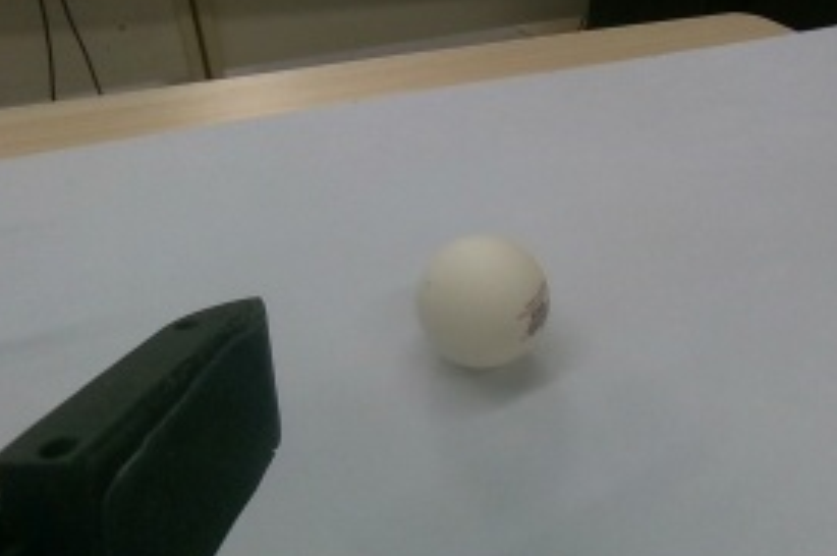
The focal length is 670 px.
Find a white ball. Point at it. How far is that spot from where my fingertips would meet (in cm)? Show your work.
Where the fingertips would meet: pixel (572, 325), depth ≈ 11.4 cm
White ball: pixel (481, 291), depth ≈ 18.3 cm
Forward = object depth - fingertip depth = 18.3 - 11.4 = 6.9 cm
Right of the fingertips ≈ -1.9 cm
Down from the fingertips ≈ -0.5 cm
Straight-line distance = sqrt(forward^2 + right^2 + down^2) = sqrt(6.9^2 + (-1.9)^2 + (-0.5)^2) = 7.2 cm
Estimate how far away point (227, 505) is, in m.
0.073
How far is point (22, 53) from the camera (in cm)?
115.9
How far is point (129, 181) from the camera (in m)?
0.266
